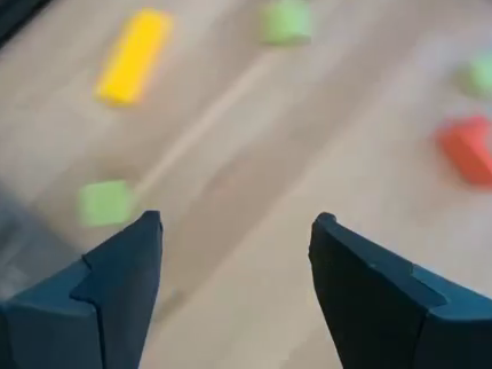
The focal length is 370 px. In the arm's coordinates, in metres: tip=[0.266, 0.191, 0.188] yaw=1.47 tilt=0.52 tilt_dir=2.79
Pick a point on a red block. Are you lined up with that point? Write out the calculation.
Red block: at (490, 172)
Going straight down, the gripper lands at: (179, 228)
Offset right in the image ≈ 0.257 m
Offset up in the image ≈ 0.045 m
Image right, in the arm's axes = (cos(yaw), sin(yaw)) = (cos(1.47), sin(1.47)) = (0.101, 0.995)
Image up, in the arm's axes = (-sin(yaw), cos(yaw)) = (-0.995, 0.101)
Move = offset right × image right + offset up × image up = 0.257 × (0.101, 0.995) + 0.045 × (-0.995, 0.101) = (-0.019, 0.260) m
Target = tip + move = (0.266, 0.191) + (-0.019, 0.260) = (0.247, 0.451) m
Length of the move = √((-0.019)² + 0.260²) = 0.261 m
Lined up (within 0.02 m)? 0.261 ≥ 0.02, so no
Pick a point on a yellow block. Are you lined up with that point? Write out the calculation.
Yellow block: at (142, 40)
Going straight down, the gripper lands at: (179, 228)
Offset right in the image ≈ -0.033 m
Offset up in the image ≈ 0.143 m
Image right, in the arm's axes = (cos(yaw), sin(yaw)) = (cos(1.47), sin(1.47)) = (0.101, 0.995)
Image up, in the arm's axes = (-sin(yaw), cos(yaw)) = (-0.995, 0.101)
Move = offset right × image right + offset up × image up = -0.033 × (0.101, 0.995) + 0.143 × (-0.995, 0.101) = (-0.146, -0.018) m
Target = tip + move = (0.266, 0.191) + (-0.146, -0.018) = (0.120, 0.173) m
Length of the move = √((-0.146)² + (-0.018)²) = 0.147 m
Lined up (within 0.02 m)? 0.147 ≥ 0.02, so no
